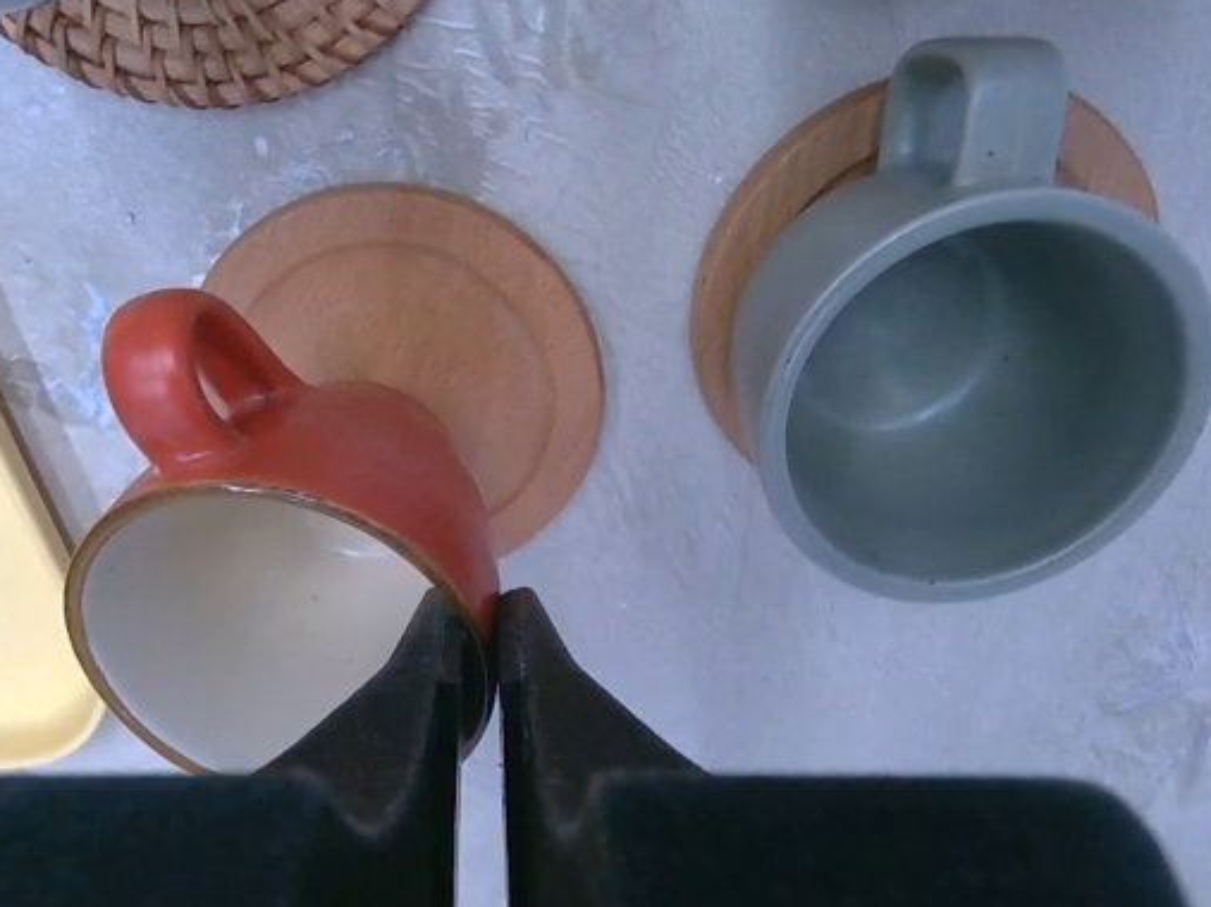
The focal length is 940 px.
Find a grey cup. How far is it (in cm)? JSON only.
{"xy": [975, 344], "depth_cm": 18.0}
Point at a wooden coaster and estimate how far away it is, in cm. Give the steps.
Pixel: (390, 285)
Edges: (299, 202), (588, 463)
Apparent size = sqrt((588 - 299)^2 + (463 - 202)^2) = 389 px
True size ≈ 8.0 cm
Depth = focal length * true size / apparent size = 940 * 8.0 / 389 = 19.3 cm
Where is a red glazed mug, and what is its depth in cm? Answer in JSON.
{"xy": [259, 574], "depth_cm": 16.7}
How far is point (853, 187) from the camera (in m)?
0.158
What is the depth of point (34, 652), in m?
0.242
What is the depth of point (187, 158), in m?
0.183
